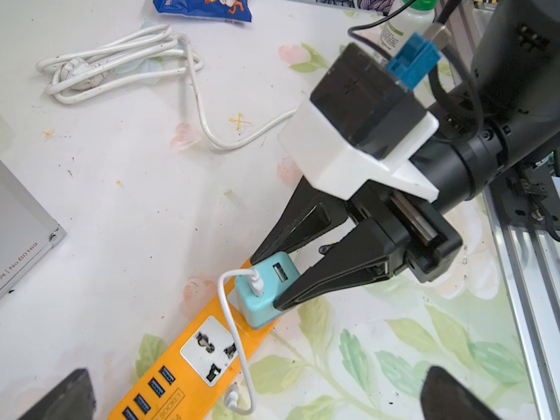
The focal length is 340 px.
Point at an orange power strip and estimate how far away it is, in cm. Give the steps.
Position in the image: (176, 407)
Edges: (156, 362), (213, 406)
Span in the image = √((213 − 156)² + (406 − 362)²) = 72 px
Physical span ≈ 5.0 cm
Depth = focal length × physical span ÷ span in the image = 340 × 5.0 ÷ 72 = 23.6 cm
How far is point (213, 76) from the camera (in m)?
0.437
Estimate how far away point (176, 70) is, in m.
0.417
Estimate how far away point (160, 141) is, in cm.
38.0
